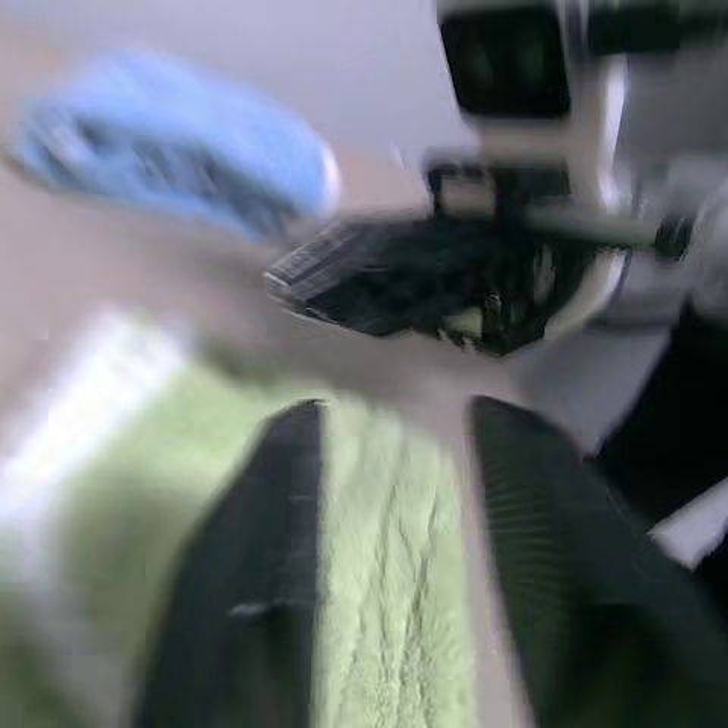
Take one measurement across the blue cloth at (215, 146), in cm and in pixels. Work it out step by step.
Real size ~ 16.9 cm
Edge pixels: (31, 102), (335, 176)
Apparent size = sqrt((335 - 31)**2 + (176 - 102)**2) = 313 px
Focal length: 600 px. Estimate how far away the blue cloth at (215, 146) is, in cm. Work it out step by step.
Distance from the camera = focal length * real size / apparent size = 600 * 16.9 / 313 = 32.4 cm
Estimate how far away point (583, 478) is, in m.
0.072
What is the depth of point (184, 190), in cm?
34.4
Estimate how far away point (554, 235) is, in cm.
18.2
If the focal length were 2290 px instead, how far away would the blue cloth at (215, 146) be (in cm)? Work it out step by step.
Distance from the camera = focal length * real size / apparent size = 2290 * 16.9 / 313 = 123.6 cm
